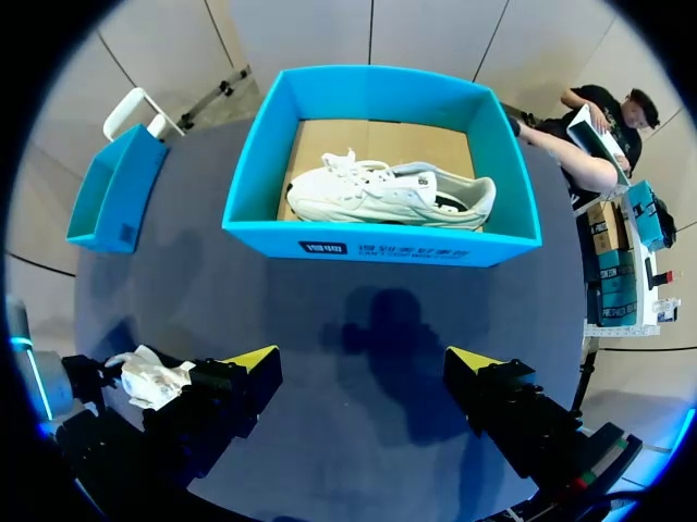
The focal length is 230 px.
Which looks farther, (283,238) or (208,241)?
(208,241)

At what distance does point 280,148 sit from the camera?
33.0cm

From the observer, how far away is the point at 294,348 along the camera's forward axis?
12.77 inches

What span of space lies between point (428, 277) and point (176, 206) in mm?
533

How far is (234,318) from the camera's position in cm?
33.0

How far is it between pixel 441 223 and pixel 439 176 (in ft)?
0.221

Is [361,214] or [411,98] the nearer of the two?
[361,214]

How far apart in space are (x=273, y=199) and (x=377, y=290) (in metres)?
0.219

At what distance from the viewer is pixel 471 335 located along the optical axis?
331 mm

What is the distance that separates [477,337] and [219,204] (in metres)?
0.521

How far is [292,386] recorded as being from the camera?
1.025ft

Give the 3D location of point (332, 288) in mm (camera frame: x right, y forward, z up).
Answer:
(-46, 342, -32)

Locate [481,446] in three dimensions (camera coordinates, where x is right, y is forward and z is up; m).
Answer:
(0.223, 0.290, -0.339)

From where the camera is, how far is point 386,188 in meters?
0.253

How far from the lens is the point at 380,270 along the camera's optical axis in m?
0.349

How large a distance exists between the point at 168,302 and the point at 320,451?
15.71 inches

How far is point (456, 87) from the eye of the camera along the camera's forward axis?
0.283 meters

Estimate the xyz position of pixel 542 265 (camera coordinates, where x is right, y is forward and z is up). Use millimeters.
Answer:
(358, 356, 3)

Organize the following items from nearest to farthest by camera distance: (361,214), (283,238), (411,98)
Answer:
(283,238)
(361,214)
(411,98)

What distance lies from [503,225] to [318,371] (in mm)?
360

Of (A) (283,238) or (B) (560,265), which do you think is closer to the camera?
(A) (283,238)

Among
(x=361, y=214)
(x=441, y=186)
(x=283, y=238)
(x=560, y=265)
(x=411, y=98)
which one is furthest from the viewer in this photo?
(x=560, y=265)

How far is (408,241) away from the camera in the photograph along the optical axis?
0.241 m
